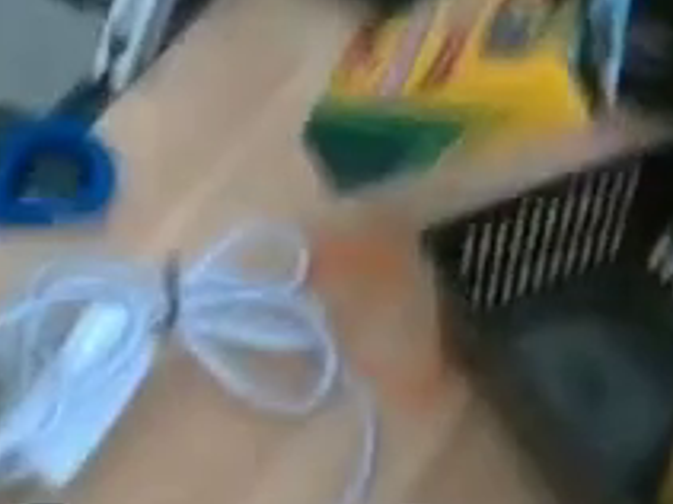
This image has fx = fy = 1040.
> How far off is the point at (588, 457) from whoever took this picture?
Approx. 32.0 centimetres
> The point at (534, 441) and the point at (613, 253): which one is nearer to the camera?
The point at (534, 441)
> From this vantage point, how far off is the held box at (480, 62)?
Approx. 34.4 centimetres
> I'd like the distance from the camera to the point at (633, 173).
Approx. 39.0 centimetres
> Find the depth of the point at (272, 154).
Approx. 44.2 centimetres
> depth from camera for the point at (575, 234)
Approx. 39.4 centimetres
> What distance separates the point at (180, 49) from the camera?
Approx. 47.9 centimetres
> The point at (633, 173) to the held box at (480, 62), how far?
Approx. 8.1 centimetres
